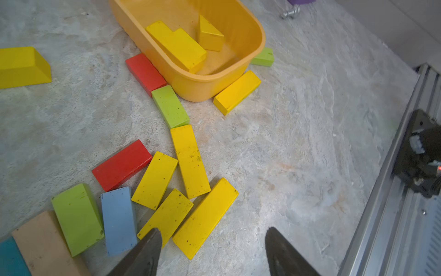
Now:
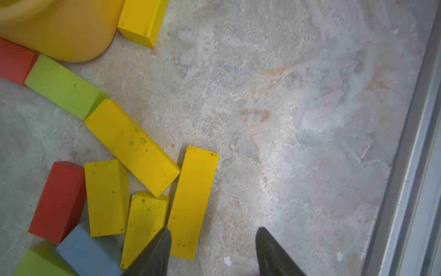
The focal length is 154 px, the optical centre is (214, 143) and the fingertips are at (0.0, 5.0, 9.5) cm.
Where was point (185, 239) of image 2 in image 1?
[193, 240]
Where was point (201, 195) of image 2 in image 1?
[216, 214]
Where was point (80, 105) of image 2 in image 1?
[174, 119]
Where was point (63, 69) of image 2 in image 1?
[176, 97]
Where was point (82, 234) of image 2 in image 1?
[126, 194]
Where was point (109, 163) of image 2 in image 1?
[171, 159]
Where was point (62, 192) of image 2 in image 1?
[131, 160]
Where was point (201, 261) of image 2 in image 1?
[190, 269]
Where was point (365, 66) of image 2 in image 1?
[333, 192]
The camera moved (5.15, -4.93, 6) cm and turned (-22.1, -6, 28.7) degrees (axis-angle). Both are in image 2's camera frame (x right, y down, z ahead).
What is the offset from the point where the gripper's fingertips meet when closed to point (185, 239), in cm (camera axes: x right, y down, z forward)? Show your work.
Same point in image 1: (193, 240)
Lens distortion: small
Corrected for the turn = (193, 240) rotated by (22.1, 6, -28.7) degrees = (239, 167)
Disparity in y = 167 - 239 = -72 px
Pixels from centre = 167 - 143 = 24 px
Depth = (focal length * move down - pixels from centre * move ahead) / disparity = (154 * (-4.93) - 24 * 6) / (-72) = (-759.22 - 144) / (-72) = -903.22 / (-72) = 12.5 cm
Right of the camera: about -2.3 cm
Down from the camera: about 7.2 cm
Offset = (right, down, depth) - fingertips = (-2.3, 7.2, 12.5) - (0.0, 5.0, 9.5) = (-2.3, 2.2, 3.0) cm
Between the fingers? no
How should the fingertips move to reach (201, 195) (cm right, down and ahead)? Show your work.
Same point in image 1: (216, 214)
Lens distortion: small
Corrected for the turn = (216, 214) rotated by (22.1, 6, -28.7) degrees = (248, 140)
Disparity in y = 140 - 195 = -55 px
Pixels from centre = 140 - 143 = -3 px
Depth = (focal length * move down - pixels from centre * move ahead) / disparity = (154 * (-4.93) - (-3) * 6) / (-55) = (-759.22 - (-18)) / (-55) = -741.22 / (-55) = 13.5 cm
Right of the camera: about -1.2 cm
Down from the camera: about 4.3 cm
Offset = (right, down, depth) - fingertips = (-1.2, 4.3, 13.5) - (0.0, 5.0, 9.5) = (-1.2, -0.7, 4.0) cm
Between the fingers? no
